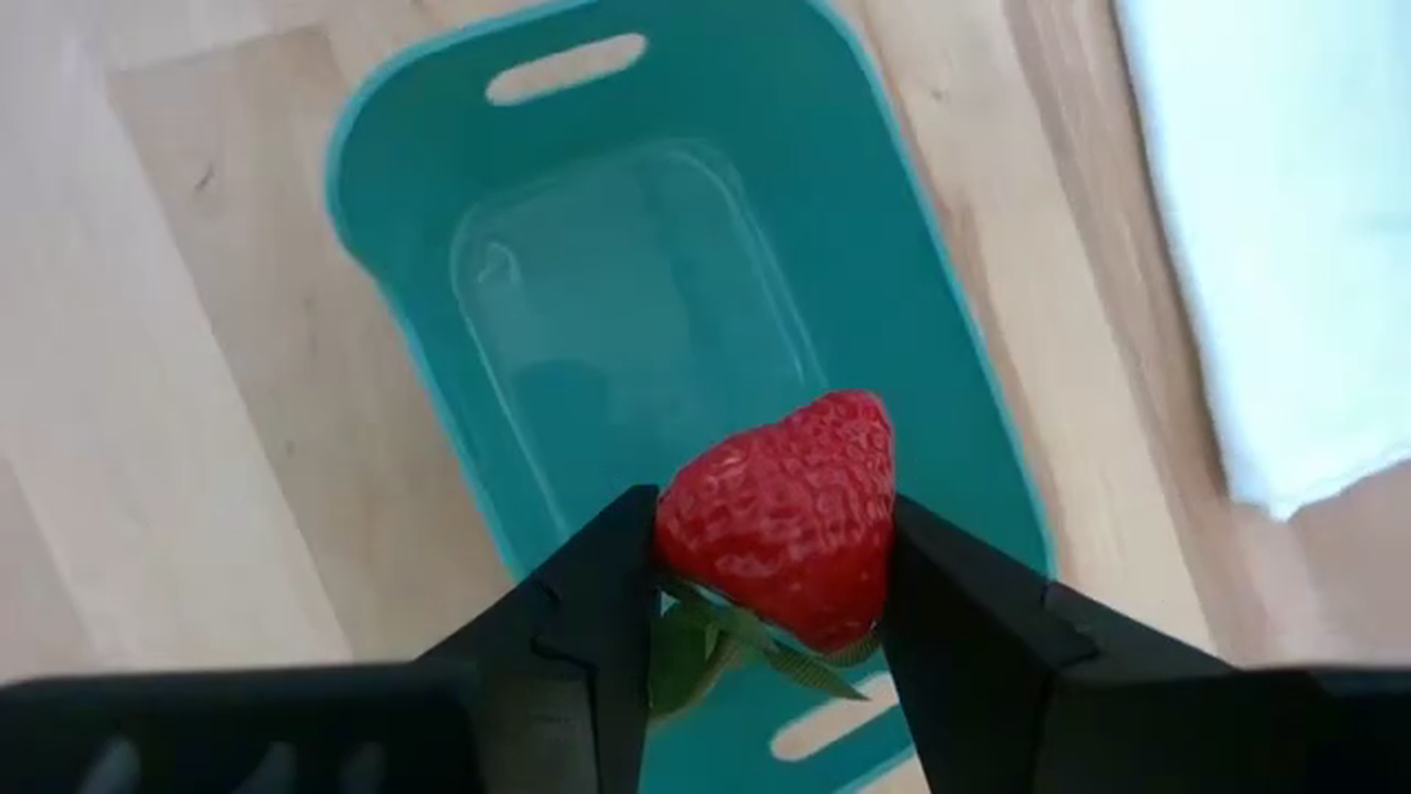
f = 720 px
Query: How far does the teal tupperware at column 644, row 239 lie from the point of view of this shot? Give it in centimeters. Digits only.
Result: 18.8
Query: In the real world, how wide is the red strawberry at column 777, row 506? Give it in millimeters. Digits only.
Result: 25
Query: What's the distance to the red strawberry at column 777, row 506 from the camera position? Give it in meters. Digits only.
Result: 0.083
